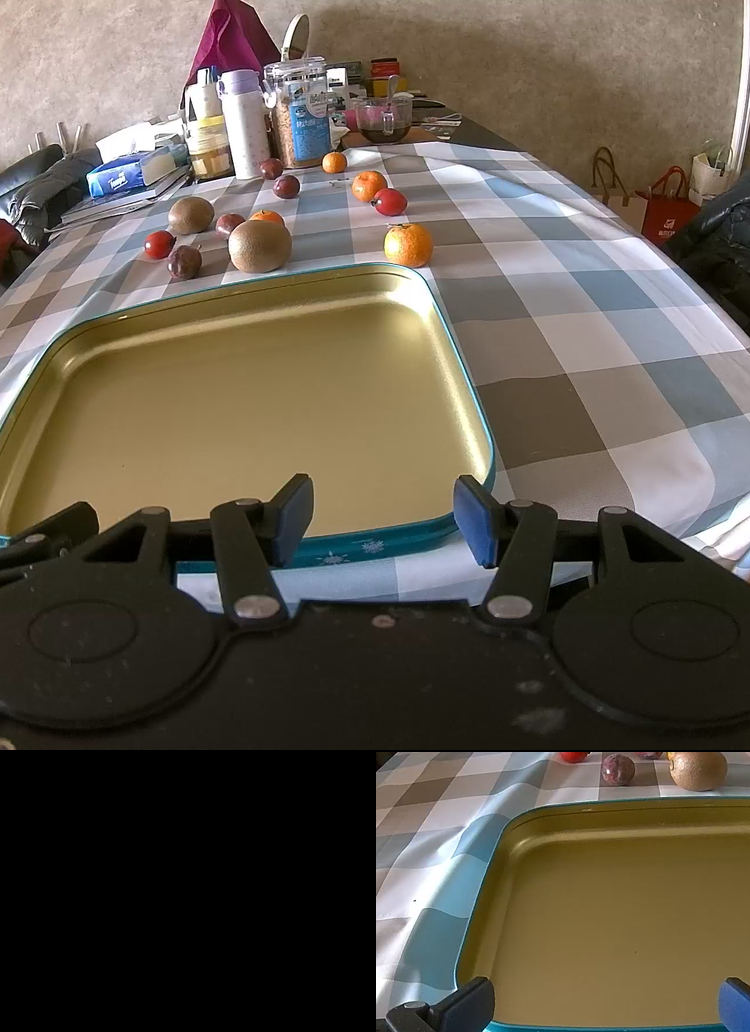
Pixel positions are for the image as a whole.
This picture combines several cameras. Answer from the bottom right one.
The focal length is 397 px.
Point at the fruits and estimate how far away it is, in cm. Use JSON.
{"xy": [697, 765], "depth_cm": 37.3}
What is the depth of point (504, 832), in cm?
29.8
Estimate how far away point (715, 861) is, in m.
0.31
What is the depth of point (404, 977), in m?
0.23
